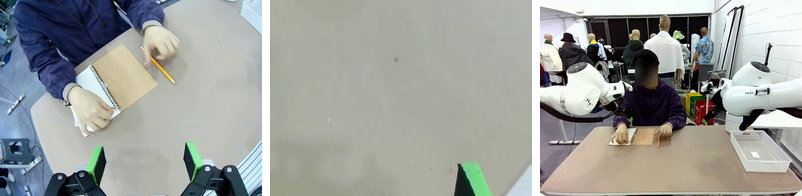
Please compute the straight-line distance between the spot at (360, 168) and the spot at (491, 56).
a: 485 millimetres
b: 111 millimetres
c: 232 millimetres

c

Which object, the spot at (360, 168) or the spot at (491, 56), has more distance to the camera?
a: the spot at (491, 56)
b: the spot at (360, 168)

a

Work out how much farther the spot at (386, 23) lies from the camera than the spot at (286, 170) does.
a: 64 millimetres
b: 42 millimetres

a

